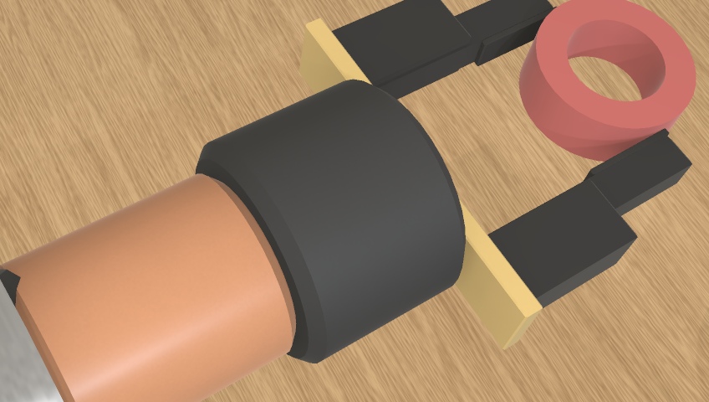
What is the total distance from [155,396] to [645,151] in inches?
6.36

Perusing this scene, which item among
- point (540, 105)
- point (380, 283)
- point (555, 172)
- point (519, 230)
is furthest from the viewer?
point (555, 172)

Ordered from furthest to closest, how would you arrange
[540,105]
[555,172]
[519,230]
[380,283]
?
[555,172] → [540,105] → [519,230] → [380,283]

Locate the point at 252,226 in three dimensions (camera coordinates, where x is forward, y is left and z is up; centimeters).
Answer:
(24.8, 2.5, -0.6)

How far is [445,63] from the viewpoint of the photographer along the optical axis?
31.3 centimetres

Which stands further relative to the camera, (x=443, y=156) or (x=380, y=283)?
(x=443, y=156)

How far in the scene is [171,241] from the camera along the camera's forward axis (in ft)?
0.792

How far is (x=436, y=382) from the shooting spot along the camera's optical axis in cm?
133.7

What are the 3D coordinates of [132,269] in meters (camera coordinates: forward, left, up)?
(0.236, 0.052, -0.016)

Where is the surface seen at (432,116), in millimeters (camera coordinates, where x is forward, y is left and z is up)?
(1533, -120, 129)

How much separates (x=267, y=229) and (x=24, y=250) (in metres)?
1.259

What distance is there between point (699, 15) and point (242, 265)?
1540 millimetres

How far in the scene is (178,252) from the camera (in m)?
0.240

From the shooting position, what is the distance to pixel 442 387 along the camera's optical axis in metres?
1.333

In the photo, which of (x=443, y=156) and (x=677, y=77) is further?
(x=443, y=156)

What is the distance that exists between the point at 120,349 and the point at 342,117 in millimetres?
81

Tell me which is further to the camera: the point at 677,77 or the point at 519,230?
the point at 677,77

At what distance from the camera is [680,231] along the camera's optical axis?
1445mm

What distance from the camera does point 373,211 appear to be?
0.821 ft

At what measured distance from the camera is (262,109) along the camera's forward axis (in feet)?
5.039

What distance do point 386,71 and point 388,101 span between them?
1.45 inches

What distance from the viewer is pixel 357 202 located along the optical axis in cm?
24.9
